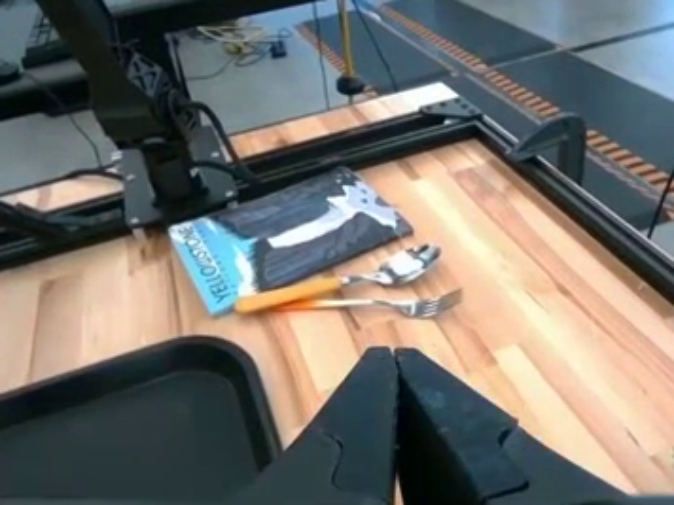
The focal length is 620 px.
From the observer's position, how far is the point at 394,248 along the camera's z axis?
0.612 meters

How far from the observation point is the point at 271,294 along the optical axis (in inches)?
22.13

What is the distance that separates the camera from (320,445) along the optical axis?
0.068 meters

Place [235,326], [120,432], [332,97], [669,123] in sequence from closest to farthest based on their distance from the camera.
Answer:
[120,432], [235,326], [669,123], [332,97]

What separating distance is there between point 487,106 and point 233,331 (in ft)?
8.145

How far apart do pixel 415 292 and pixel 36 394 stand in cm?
32.9

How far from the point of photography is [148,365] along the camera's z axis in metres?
0.506

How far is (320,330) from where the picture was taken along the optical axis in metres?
0.530

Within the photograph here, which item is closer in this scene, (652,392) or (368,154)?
(652,392)

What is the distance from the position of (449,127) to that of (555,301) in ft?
1.050

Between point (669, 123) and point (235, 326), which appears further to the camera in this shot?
point (669, 123)

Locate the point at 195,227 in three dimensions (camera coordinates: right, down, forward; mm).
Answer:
(-153, -27, 669)

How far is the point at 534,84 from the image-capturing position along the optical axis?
2906 millimetres

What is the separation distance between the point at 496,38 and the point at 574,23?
0.459 m

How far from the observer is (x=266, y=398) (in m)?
0.455

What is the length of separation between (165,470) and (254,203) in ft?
1.111

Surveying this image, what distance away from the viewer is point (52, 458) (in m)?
0.458

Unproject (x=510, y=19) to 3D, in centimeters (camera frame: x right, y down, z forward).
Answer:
(103.5, -138.9, 367.5)

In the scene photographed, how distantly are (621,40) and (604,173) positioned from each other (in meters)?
1.399

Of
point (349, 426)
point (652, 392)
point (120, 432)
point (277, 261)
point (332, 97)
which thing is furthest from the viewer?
point (332, 97)

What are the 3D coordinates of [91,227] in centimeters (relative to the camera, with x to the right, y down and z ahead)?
(-27.3, -2.7, 68.5)

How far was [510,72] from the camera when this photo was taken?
3045mm

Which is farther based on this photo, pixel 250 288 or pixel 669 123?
pixel 669 123
